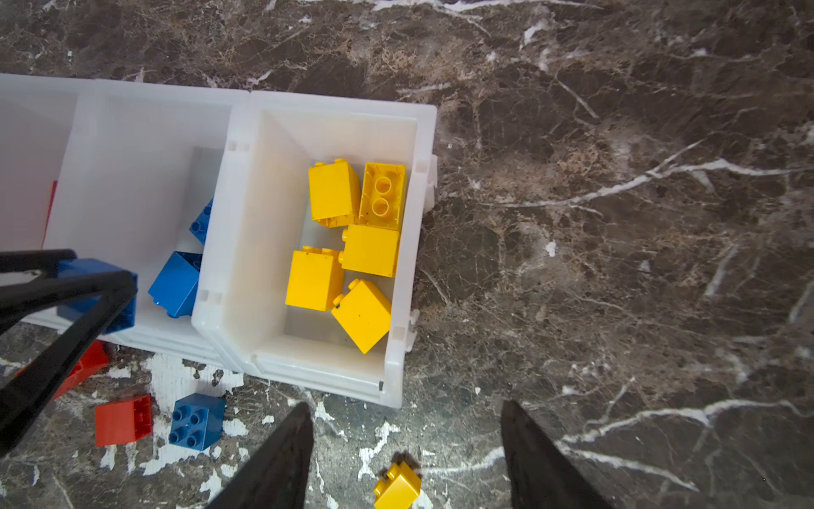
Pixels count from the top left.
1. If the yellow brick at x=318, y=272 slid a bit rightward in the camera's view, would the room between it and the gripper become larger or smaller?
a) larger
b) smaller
b
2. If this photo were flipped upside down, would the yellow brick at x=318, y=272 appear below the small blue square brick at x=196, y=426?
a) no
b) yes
b
